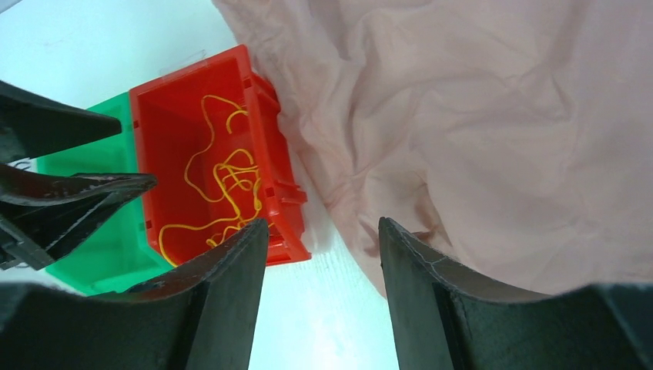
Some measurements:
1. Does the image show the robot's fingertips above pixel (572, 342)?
Yep.
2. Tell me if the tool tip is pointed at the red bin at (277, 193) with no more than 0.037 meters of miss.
nope
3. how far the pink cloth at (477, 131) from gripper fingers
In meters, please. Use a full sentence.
Measured from the fingertips, the pink cloth at (477, 131) is 0.166 meters away.
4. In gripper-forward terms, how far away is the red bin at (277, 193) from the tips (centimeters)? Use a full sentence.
Measured along the approach axis, the fingertips are short of the red bin at (277, 193) by 7.5 centimeters.
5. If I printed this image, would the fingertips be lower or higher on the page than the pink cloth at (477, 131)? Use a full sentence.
In the image, the fingertips appear lower than the pink cloth at (477, 131).
